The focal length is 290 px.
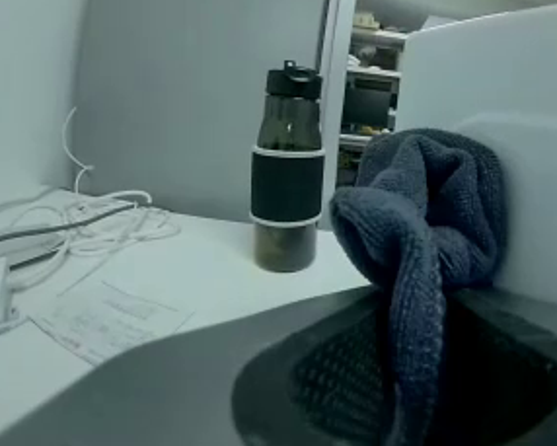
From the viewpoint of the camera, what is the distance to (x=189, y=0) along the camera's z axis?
497 mm

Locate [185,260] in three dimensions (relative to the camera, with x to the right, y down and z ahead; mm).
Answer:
(-124, 50, 433)

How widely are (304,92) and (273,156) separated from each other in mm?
84

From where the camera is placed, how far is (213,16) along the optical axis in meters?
0.503

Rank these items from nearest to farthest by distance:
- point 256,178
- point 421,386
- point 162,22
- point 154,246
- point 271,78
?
point 421,386 → point 271,78 → point 256,178 → point 154,246 → point 162,22

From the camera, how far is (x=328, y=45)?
1.627 feet

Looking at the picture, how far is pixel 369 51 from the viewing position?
3.191m

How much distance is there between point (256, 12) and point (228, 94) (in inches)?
6.39

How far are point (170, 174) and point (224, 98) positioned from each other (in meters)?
0.183

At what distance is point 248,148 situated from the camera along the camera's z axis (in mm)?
584

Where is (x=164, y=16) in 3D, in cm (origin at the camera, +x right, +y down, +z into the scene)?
(-25.2, -36.5, 51.3)

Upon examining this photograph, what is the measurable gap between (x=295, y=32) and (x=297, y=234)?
15.00 inches

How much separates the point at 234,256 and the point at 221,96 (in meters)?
0.299

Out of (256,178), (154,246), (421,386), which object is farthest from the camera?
(154,246)

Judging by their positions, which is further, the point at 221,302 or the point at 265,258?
the point at 265,258

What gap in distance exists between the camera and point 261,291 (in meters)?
0.368

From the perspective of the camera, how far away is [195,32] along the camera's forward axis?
517 mm

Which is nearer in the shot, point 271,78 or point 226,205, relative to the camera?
point 271,78

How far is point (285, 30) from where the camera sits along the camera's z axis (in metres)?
0.496

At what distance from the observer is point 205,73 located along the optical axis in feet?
1.781

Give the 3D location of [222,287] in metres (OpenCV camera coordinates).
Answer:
(-0.065, 0.074, 0.376)

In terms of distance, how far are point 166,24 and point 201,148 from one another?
247mm

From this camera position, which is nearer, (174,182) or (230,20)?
(230,20)
